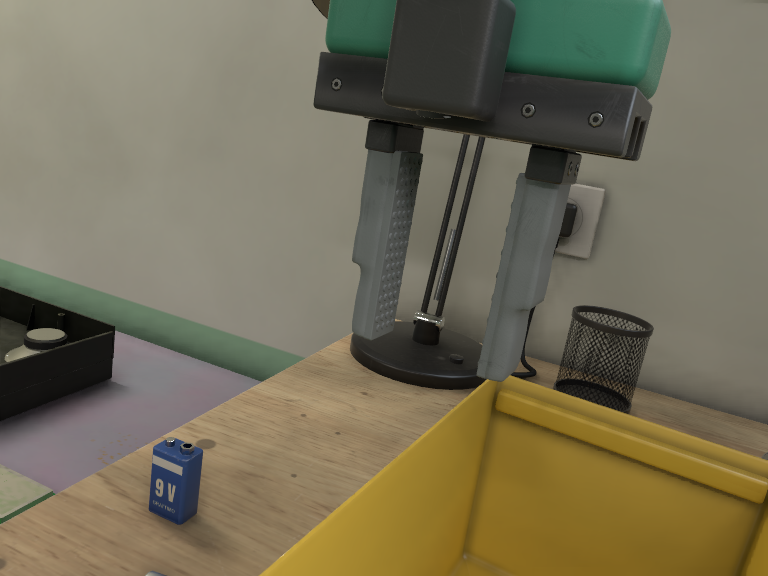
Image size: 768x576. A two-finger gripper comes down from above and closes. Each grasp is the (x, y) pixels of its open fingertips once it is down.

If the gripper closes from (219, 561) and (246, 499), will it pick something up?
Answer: No

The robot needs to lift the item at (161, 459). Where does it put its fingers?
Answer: [[138, 510], [208, 467]]

